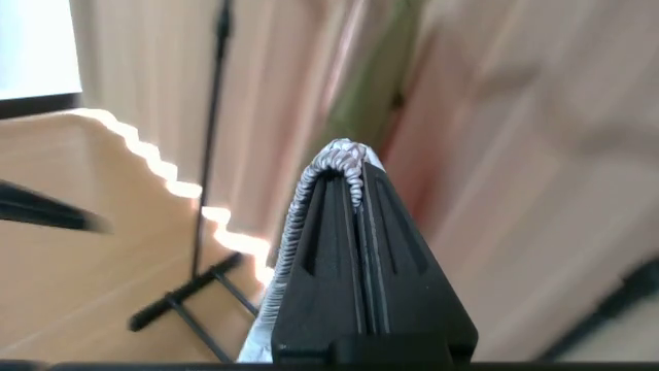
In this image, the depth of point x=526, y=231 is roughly 0.662 m.
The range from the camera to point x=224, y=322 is 0.956 m.
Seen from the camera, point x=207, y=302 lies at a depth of 0.988 m.
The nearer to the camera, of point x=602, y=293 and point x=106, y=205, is point x=602, y=293.
